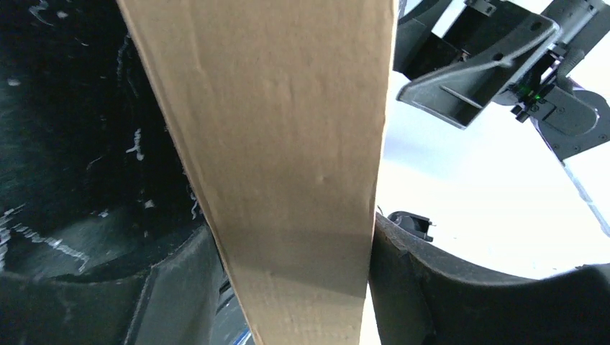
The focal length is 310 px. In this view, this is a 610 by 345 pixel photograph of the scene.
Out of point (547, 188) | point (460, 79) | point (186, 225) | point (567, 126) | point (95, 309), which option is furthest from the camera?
point (547, 188)

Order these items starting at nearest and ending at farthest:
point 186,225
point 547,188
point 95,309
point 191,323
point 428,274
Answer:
point 95,309 → point 428,274 → point 191,323 → point 186,225 → point 547,188

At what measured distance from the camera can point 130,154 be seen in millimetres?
150

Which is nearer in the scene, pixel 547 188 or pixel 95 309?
pixel 95 309

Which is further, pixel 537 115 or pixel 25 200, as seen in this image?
pixel 537 115

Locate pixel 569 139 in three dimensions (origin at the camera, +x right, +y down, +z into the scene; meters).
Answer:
(0.281, -0.038, 0.319)

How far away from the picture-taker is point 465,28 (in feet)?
0.952

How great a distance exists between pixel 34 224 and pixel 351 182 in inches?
4.86

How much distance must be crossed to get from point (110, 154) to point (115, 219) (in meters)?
0.033

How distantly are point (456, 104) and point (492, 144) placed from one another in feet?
1.432

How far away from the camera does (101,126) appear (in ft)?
0.439

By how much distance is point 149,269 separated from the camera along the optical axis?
7.3 cm

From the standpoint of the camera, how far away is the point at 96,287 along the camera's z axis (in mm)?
51

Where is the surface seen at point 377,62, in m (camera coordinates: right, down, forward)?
(0.019, -0.028, 0.076)

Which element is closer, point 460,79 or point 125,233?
point 125,233

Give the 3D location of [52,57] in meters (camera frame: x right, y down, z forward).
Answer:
(-0.089, -0.043, 0.111)

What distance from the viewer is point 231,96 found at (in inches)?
3.36

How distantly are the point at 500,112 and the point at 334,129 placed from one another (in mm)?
648

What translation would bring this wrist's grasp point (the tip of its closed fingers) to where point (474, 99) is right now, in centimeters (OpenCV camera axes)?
(15.6, -8.4, 12.0)

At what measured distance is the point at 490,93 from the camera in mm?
265

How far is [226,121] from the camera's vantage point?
0.294 ft

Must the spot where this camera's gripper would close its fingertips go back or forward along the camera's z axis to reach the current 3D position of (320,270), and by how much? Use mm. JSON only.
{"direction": "back", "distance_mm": 25}

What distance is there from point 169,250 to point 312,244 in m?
0.050

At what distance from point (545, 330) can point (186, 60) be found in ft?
0.291

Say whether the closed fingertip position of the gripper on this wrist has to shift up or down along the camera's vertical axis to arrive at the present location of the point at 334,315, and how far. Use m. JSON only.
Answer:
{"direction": "down", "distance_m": 0.046}

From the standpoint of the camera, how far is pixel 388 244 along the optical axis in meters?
0.101

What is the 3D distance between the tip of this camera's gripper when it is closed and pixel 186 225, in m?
0.089
